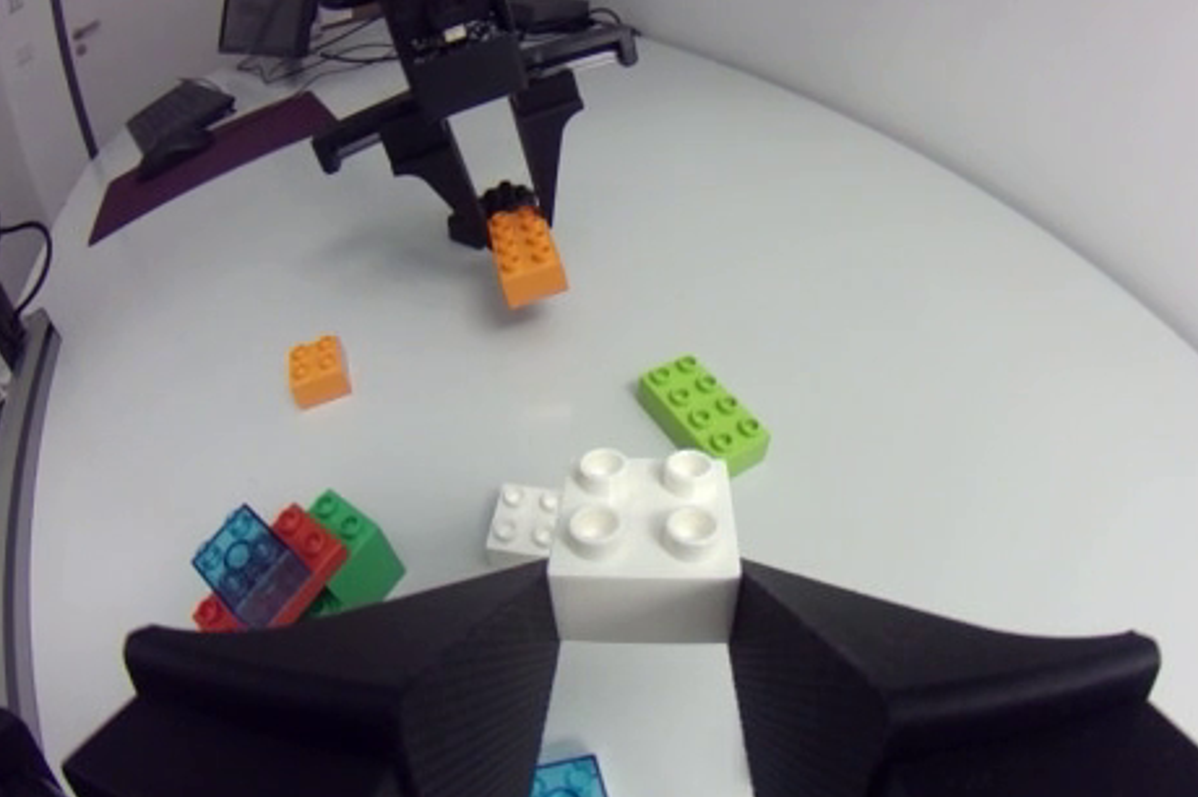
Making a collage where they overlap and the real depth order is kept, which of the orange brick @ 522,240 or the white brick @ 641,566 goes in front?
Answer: the white brick
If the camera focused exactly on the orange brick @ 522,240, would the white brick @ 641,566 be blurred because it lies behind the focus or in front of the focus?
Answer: in front of the focus
